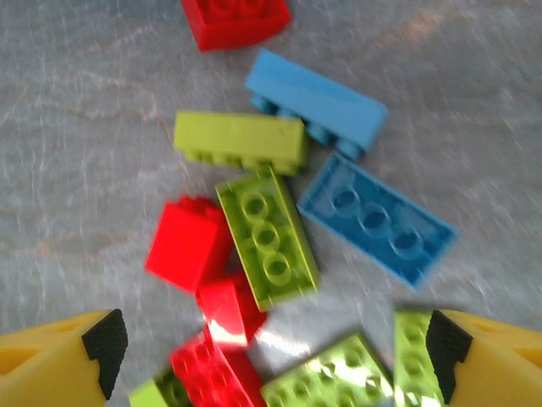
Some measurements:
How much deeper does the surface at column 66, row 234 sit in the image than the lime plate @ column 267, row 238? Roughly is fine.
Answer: My estimate is 2 inches.
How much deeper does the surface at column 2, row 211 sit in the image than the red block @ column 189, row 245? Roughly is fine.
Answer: My estimate is 3 inches.
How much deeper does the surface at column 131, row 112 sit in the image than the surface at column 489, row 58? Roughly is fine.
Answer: My estimate is 2 inches.
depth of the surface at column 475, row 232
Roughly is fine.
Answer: The depth is 6 inches.
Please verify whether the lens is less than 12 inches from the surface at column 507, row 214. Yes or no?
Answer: yes
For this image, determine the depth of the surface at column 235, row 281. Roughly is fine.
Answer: Its depth is about 6 inches.
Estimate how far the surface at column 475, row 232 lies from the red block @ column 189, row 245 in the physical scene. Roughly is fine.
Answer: About 5 inches, straight-line.
